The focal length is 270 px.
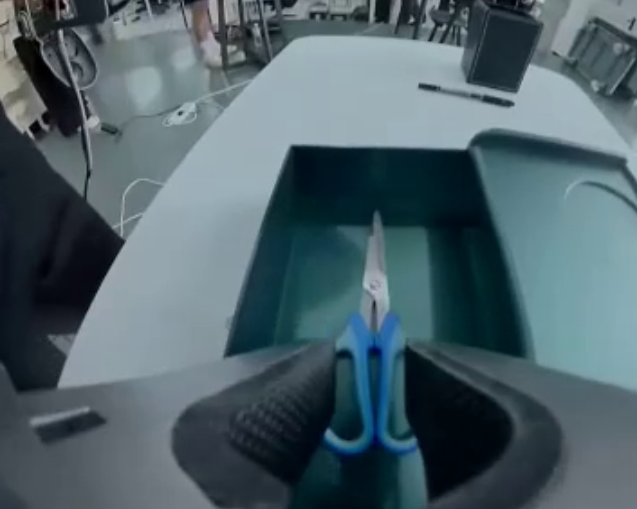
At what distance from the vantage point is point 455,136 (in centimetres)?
26.3

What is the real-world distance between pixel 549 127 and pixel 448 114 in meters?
0.157

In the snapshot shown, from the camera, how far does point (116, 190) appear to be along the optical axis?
4.768 feet

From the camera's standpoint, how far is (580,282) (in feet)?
0.381

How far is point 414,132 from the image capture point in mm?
270

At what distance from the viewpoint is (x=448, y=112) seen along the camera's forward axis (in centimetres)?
28.7

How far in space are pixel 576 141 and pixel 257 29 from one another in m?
3.098

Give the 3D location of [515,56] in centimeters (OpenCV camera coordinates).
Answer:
(27.3, -27.4, 25.6)

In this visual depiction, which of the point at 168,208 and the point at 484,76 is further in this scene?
the point at 484,76

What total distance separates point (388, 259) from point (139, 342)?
191mm

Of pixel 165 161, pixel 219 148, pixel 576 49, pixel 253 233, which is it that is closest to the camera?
pixel 253 233

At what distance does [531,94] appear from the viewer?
0.308 meters

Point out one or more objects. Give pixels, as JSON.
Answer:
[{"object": "scissors", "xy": [370, 376]}]

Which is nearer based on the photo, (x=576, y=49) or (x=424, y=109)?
(x=424, y=109)

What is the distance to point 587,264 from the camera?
11.9 cm

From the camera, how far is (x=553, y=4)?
2.057 m

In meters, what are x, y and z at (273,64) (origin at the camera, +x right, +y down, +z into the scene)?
(-0.087, -0.312, 0.390)

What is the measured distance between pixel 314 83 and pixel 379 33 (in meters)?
3.201
